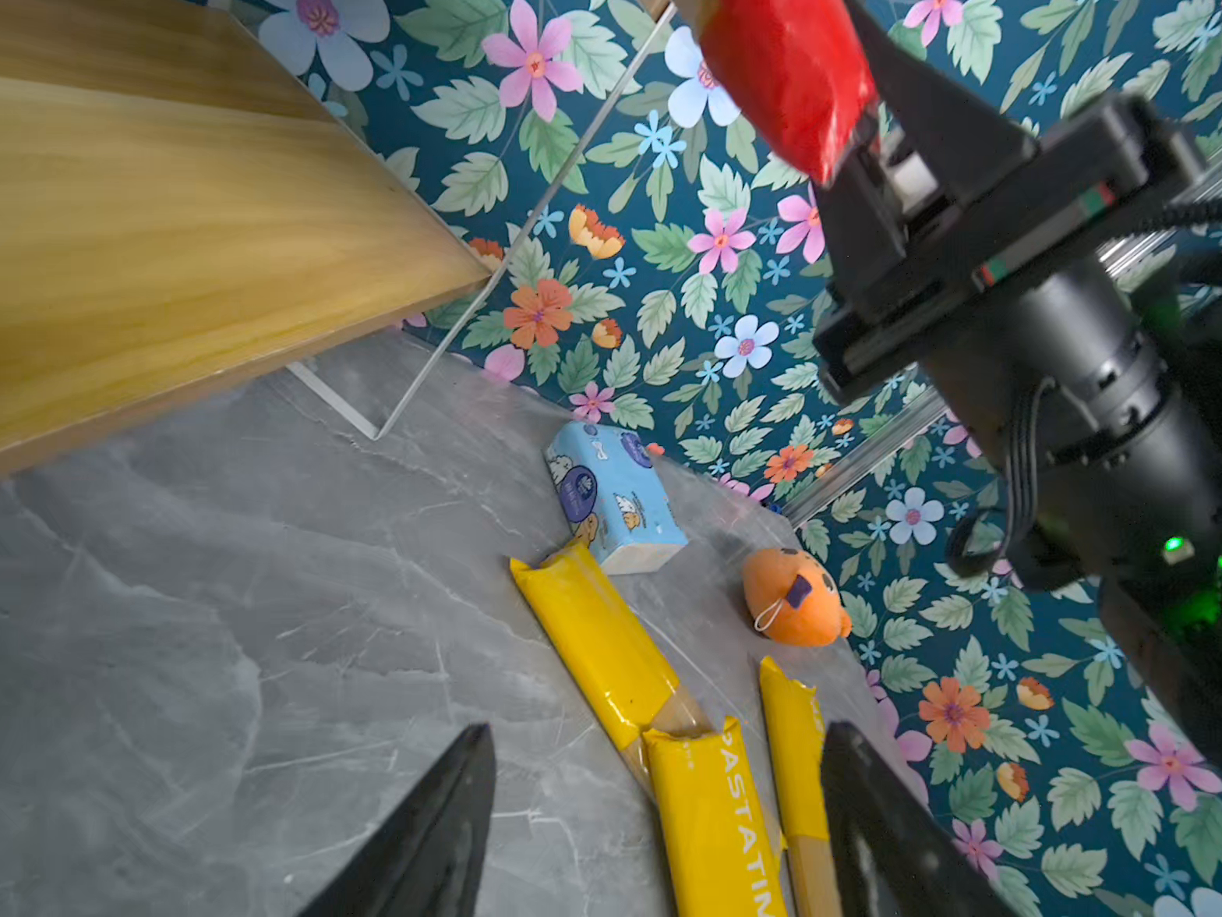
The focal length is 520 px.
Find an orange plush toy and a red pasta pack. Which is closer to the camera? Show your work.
Orange plush toy: at (796, 610), depth ~ 56.2 cm
Red pasta pack: at (775, 31), depth ~ 12.5 cm
Depths: 12.5 < 56.2
Closer: red pasta pack
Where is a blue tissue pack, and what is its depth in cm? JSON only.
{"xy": [613, 499], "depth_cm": 47.6}
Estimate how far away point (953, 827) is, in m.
0.689
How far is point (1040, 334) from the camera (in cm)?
14.9
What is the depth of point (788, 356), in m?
0.718
